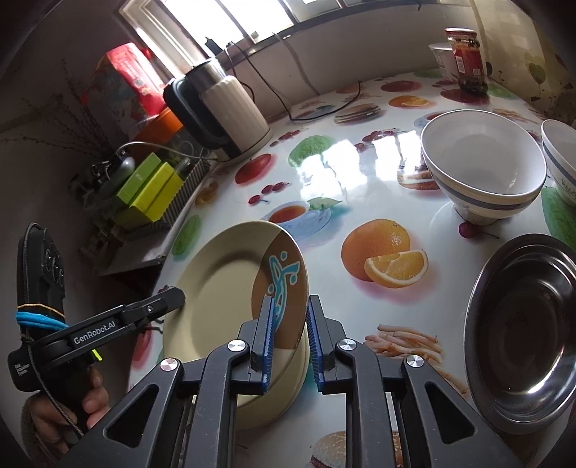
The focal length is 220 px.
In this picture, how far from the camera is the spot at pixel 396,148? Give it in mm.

245 mm

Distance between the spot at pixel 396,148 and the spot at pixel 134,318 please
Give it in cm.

33.1 cm

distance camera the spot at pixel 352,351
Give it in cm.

7.3 cm

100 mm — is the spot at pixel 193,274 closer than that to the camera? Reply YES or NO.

NO

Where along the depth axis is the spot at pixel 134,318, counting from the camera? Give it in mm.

123 mm

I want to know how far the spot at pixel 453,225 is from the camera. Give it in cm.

15.6 cm

